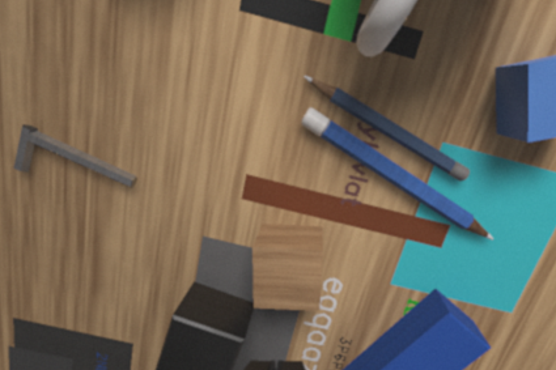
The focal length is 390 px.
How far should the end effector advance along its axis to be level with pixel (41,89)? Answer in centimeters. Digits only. 9.1
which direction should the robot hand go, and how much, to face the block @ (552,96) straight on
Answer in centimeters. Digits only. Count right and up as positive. [+10.8, +8.7]
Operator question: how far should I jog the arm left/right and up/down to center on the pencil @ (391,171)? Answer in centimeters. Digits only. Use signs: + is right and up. [+5.1, +5.3]
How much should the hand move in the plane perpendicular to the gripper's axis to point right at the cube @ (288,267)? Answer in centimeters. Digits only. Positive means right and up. [+0.1, +1.1]
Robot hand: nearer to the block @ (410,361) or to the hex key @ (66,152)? block
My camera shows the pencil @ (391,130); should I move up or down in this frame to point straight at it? up
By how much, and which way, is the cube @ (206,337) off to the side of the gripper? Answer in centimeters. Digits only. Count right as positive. -4.1
